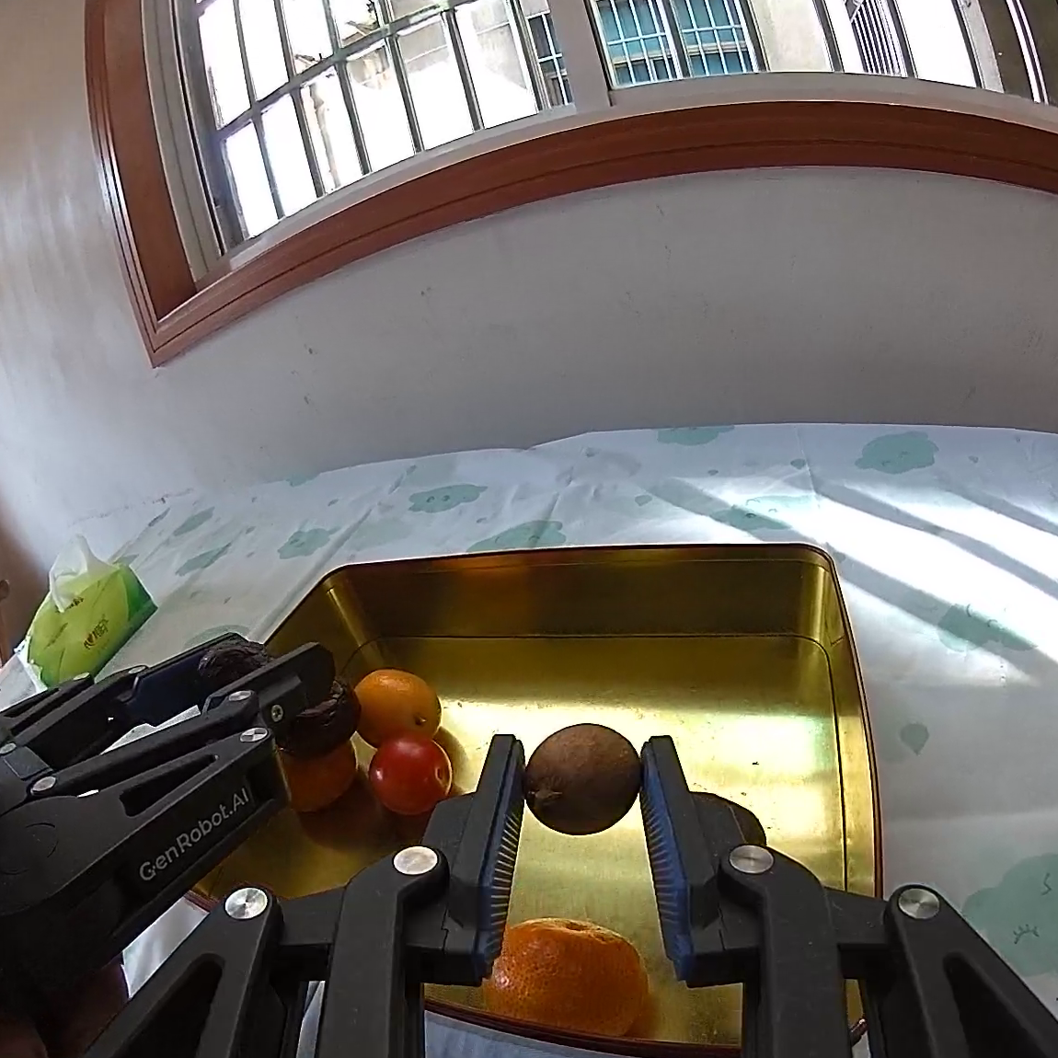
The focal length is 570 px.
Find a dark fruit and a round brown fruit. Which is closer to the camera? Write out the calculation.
Dark fruit: at (327, 715), depth ≈ 19.0 cm
Round brown fruit: at (584, 779), depth ≈ 11.0 cm
Compare the depths: 11.0 < 19.0
Closer to the camera: round brown fruit
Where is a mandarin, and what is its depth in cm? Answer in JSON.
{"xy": [568, 977], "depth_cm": 11.0}
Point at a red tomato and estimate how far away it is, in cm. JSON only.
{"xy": [411, 775], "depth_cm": 18.9}
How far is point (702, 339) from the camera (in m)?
0.494
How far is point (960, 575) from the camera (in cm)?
24.1
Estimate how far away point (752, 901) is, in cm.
7.1
